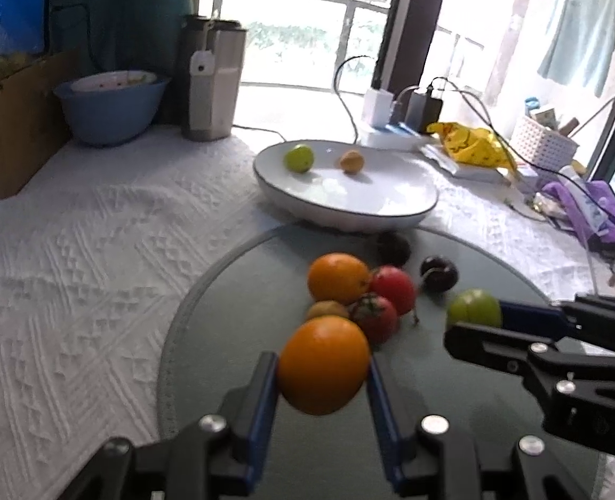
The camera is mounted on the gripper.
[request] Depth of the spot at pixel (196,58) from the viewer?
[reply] ~0.314 m
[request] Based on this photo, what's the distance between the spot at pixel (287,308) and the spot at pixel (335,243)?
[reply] ~0.080 m
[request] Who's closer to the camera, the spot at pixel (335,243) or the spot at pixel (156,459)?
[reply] the spot at pixel (156,459)
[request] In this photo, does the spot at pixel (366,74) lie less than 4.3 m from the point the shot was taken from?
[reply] yes
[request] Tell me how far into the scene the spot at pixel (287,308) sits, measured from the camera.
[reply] ~0.198 m
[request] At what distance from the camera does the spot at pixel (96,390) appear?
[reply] ~0.133 m
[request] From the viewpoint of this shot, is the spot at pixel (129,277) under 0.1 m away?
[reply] no
